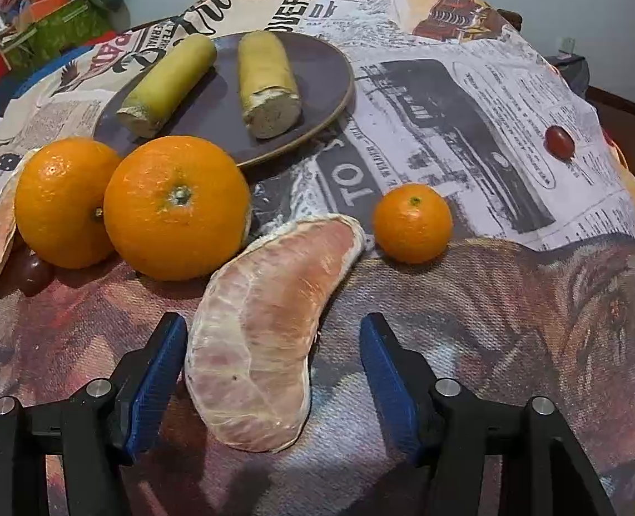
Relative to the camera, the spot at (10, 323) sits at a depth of 5 in.
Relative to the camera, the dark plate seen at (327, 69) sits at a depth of 8 in.
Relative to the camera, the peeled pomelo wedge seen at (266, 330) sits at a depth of 4 in.
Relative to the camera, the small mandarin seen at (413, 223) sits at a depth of 5 in.
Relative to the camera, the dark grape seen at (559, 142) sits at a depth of 8 in.
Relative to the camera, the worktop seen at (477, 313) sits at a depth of 5 in.
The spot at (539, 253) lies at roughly 6 in from the camera.
